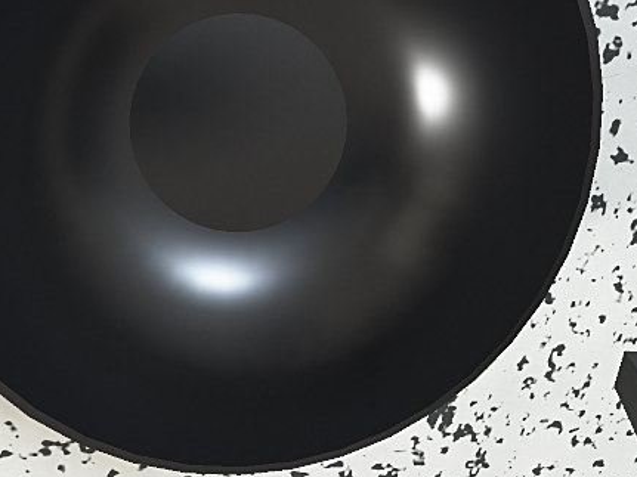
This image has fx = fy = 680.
**Question:** Please compare the spot at (572, 166) and the bowl at pixel (234, 160) and say which is nearer to the camera.
1: the spot at (572, 166) 2: the bowl at pixel (234, 160)
**Answer:** 1

**Question:** Estimate the real-world distance between the spot at (45, 471) and the bowl at pixel (234, 160).
1: 3.7 inches 2: 8.9 inches 3: 5.7 inches
**Answer:** 3

**Question:** please estimate depth for the spot at (79, 458)
1: 10.4 inches 2: 18.9 inches
**Answer:** 1

**Question:** Is the distance from the camera to the spot at (124, 62) smaller than the distance from the camera to the spot at (352, 177)?
1: Yes 2: No
**Answer:** 1

**Question:** Is the spot at (537, 172) nearer the camera than the spot at (45, 471), or is it the reverse?
1: the spot at (45, 471) 2: the spot at (537, 172)
**Answer:** 2

**Question:** Please report the distance between the lens and the spot at (591, 118).
1: 2.6 inches 2: 7.5 inches 3: 12.7 inches 4: 4.4 inches
**Answer:** 2

**Question:** What's the as-the-crow-flies distance from the spot at (352, 177) to the spot at (537, 172)?
1: 1.3 inches 2: 2.6 inches
**Answer:** 2

